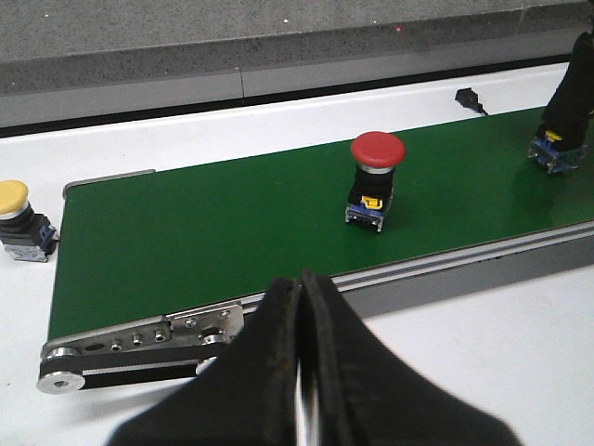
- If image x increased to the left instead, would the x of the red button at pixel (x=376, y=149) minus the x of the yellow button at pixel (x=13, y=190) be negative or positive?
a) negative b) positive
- a
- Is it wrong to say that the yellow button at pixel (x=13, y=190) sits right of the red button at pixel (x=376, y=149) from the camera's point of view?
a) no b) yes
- b
